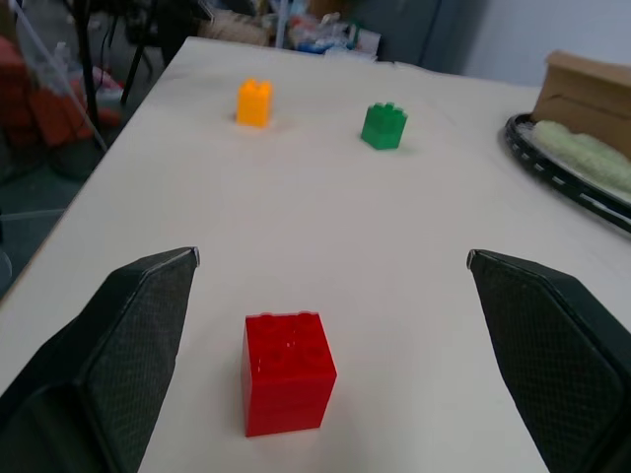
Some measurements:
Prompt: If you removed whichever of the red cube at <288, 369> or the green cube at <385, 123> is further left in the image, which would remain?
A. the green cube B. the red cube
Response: A. the green cube

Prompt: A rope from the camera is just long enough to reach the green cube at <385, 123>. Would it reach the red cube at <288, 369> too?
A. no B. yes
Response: B. yes

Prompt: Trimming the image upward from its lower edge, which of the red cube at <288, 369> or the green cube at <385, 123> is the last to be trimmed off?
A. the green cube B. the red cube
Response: A. the green cube

